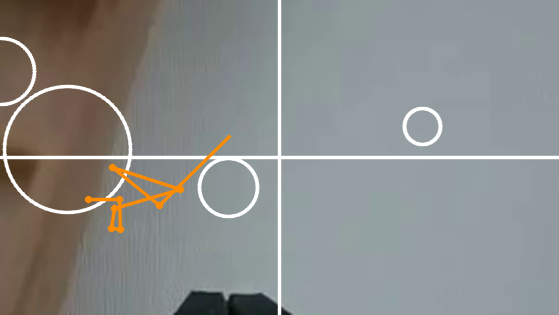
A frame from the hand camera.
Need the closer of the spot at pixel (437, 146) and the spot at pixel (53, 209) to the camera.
In this photo, of the spot at pixel (437, 146) and the spot at pixel (53, 209), the one closer to the camera is the spot at pixel (53, 209).
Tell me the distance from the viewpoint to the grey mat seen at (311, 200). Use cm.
The grey mat seen at (311, 200) appears at a camera distance of 22.6 cm.
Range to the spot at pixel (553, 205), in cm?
The z-distance from the camera to the spot at pixel (553, 205) is 23.9 cm.
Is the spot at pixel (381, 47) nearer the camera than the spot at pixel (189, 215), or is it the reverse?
Between the spot at pixel (381, 47) and the spot at pixel (189, 215), the one that comes first in depth is the spot at pixel (189, 215).
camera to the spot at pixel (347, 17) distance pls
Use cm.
From where the picture was taken, the spot at pixel (347, 17) is about 25.5 cm away.
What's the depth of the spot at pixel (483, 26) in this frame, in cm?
From the look of it, the spot at pixel (483, 26) is 26.2 cm from the camera.
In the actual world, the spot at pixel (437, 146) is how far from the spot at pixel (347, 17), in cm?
The distance from the spot at pixel (437, 146) to the spot at pixel (347, 17) is 6.3 cm.
